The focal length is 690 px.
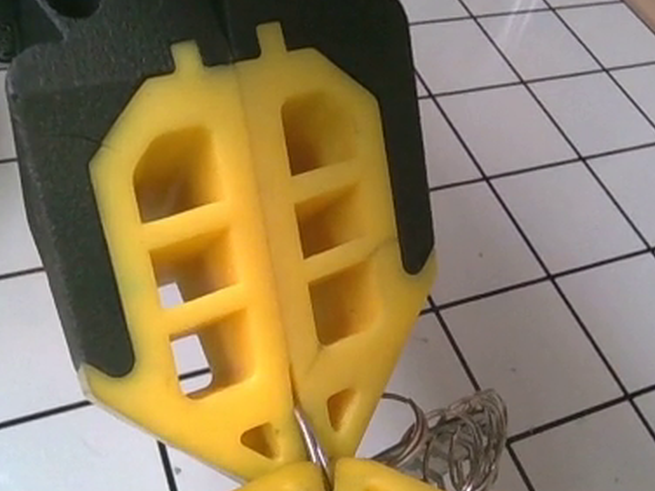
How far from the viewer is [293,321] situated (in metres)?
0.091

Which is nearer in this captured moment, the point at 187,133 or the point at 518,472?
the point at 187,133

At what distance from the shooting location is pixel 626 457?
0.437 metres

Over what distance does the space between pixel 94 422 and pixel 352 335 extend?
0.334 metres

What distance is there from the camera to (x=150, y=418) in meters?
0.084

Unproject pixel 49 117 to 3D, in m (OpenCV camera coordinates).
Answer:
(-0.030, -0.014, 0.074)

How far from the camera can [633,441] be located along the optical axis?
445 mm

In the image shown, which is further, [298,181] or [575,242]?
[575,242]

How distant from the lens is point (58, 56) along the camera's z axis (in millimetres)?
74

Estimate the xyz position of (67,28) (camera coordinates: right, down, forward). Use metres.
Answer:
(-0.029, -0.024, 0.075)

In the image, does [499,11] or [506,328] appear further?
[499,11]

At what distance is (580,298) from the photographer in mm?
507

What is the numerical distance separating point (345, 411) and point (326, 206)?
0.029m

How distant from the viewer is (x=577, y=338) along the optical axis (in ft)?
1.590

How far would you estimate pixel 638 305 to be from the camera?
0.513m

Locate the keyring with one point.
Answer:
(462,437)

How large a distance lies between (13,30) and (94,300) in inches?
1.85

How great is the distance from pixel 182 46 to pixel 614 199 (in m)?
0.558
